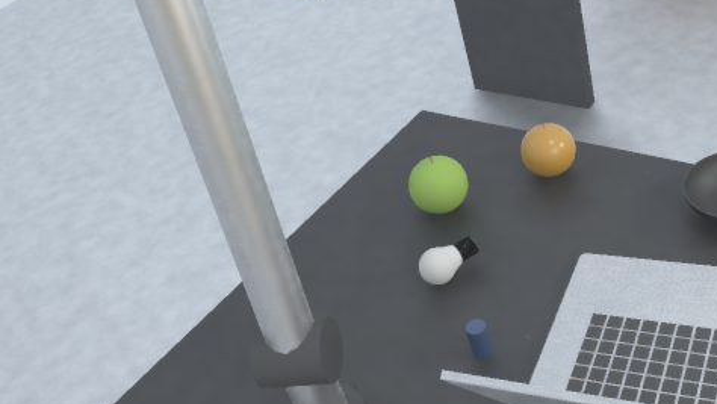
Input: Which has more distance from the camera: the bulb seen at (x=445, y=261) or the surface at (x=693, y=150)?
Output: The surface at (x=693, y=150).
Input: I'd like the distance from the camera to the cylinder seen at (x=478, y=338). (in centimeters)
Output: About 101.5 cm.
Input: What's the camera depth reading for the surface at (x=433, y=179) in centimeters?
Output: About 121.1 cm.
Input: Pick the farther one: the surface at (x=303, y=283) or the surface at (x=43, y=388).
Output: The surface at (x=43, y=388).
